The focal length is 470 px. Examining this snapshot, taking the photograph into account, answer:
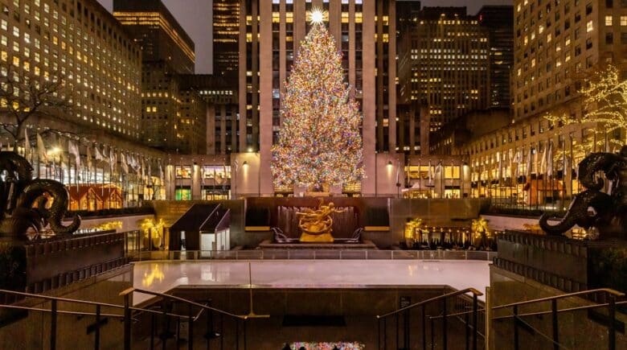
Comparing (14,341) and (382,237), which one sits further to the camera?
(382,237)

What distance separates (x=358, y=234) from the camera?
112 ft

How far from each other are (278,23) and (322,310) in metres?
53.8

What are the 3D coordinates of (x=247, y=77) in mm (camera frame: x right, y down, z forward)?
(-9223, -13693, 66562)

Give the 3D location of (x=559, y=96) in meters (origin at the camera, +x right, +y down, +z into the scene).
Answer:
(39.83, -12.61, 76.44)

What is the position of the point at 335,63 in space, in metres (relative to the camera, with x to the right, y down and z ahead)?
(1.98, -9.99, 42.28)

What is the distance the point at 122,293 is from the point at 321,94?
36863mm

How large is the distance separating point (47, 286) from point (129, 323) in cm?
381

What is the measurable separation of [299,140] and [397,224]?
38.7ft

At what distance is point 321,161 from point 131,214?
16.2 metres

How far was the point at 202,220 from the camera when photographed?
30281mm

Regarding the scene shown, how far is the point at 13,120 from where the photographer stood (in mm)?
53500

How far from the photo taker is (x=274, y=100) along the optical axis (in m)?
63.6

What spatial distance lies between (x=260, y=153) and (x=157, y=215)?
27.1 metres

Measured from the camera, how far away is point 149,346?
1216 cm

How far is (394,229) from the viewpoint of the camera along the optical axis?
3519cm

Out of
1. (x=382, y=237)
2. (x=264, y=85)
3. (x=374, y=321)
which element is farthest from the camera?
(x=264, y=85)

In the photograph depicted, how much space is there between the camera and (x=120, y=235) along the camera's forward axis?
11.6 metres

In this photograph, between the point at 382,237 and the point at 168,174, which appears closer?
the point at 382,237

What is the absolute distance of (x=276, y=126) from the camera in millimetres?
63281

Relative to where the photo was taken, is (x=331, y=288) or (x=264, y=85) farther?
(x=264, y=85)

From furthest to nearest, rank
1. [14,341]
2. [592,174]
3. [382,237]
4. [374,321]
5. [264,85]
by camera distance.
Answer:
[264,85], [382,237], [374,321], [592,174], [14,341]

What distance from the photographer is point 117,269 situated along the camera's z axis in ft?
37.0
